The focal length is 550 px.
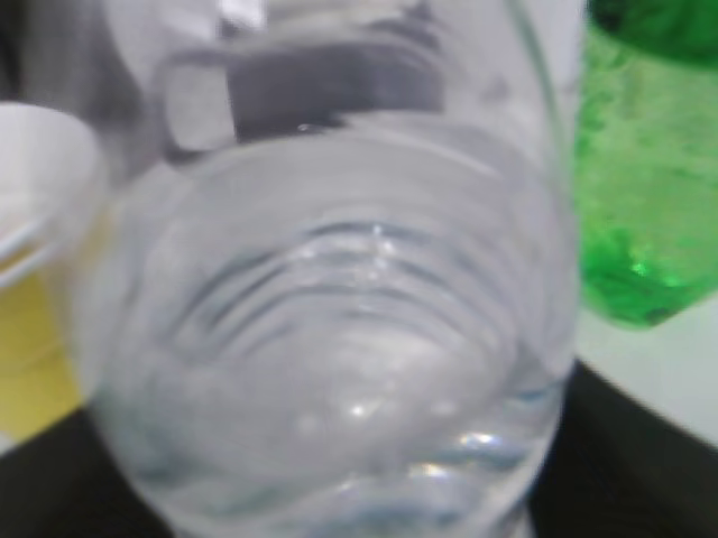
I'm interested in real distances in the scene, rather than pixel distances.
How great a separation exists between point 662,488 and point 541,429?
0.058 ft

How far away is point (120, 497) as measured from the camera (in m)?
0.062

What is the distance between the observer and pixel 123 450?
7.3 cm

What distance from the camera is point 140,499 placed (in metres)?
0.063

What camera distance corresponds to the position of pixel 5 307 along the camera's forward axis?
0.335 feet

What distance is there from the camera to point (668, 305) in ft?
0.533

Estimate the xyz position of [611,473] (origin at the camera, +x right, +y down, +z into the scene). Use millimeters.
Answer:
(30, 27, 67)

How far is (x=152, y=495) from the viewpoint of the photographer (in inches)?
2.61

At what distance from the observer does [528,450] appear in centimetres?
8.0

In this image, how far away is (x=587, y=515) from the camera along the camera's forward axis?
6.1 cm

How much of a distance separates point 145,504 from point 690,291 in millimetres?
150

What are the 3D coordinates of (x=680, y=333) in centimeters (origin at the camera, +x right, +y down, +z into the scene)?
(9.2, 2.4, 16.0)

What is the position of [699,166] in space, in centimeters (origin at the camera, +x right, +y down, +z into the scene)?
(8.1, -2.0, 13.3)

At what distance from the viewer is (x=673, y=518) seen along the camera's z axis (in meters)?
0.056

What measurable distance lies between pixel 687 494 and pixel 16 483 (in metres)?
0.076
